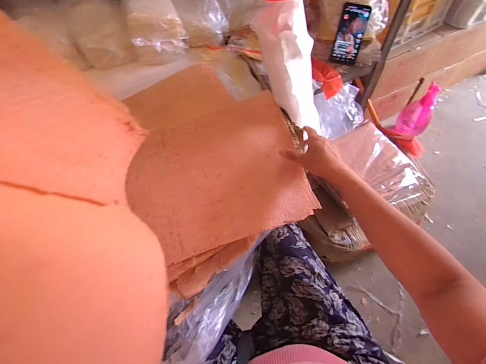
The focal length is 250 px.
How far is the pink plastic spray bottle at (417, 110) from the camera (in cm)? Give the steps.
Edges: (440, 87), (400, 135)
Real size across the view ≈ 27.8 cm
Size in pixels = sqrt((440 - 400)^2 + (135 - 87)^2) = 62 px
Depth = focal length * real size / size in pixels = 250 * 27.8 / 62 = 112.1 cm
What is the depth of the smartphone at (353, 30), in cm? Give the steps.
Edges: (358, 3), (342, 64)
Real size across the view ≈ 17.7 cm
Size in pixels = sqrt((358 - 342)^2 + (64 - 3)^2) = 63 px
Depth = focal length * real size / size in pixels = 250 * 17.7 / 63 = 70.2 cm
